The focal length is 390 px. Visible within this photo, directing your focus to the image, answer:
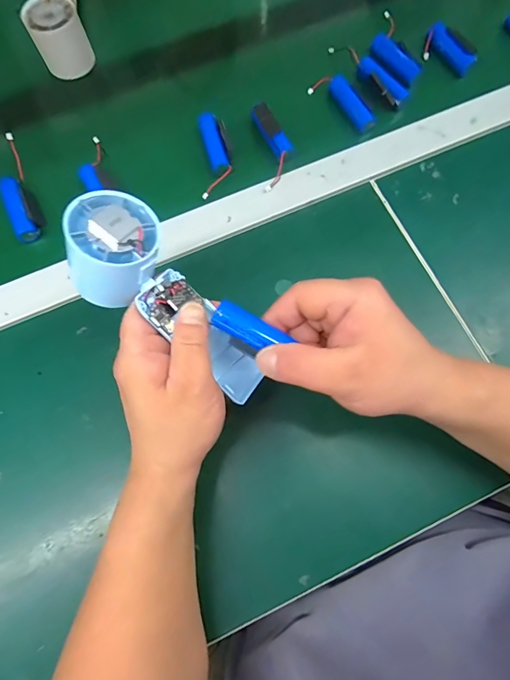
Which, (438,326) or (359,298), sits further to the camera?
(438,326)

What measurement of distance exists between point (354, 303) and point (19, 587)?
0.32 metres

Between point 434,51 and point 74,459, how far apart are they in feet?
1.80

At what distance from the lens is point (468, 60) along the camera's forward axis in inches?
15.91

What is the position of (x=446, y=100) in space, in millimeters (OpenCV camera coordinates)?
(220, -275, 444)

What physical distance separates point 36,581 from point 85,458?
90mm

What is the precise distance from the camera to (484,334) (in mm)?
341

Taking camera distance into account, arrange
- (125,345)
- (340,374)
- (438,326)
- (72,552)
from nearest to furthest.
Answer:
(340,374)
(125,345)
(72,552)
(438,326)

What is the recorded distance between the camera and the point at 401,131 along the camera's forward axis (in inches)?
15.41

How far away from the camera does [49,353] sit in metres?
0.34

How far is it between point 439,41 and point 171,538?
1.762ft

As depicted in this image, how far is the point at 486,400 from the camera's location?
0.745 feet

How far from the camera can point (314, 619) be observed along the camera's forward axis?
0.27m

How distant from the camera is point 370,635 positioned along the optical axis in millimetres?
247

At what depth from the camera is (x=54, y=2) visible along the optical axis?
393 millimetres

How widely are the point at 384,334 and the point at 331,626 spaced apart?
202 mm

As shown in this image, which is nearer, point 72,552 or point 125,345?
point 125,345

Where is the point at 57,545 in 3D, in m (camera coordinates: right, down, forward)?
(-0.150, 0.156, 0.293)

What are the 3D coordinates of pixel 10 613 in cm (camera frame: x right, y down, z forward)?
(-17.8, 19.9, 28.2)

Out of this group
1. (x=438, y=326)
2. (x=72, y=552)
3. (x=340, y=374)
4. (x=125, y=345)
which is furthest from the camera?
(x=438, y=326)

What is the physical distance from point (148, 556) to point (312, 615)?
13.3 cm

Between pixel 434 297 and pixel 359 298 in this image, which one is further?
pixel 434 297

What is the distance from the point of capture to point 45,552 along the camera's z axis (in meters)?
0.29
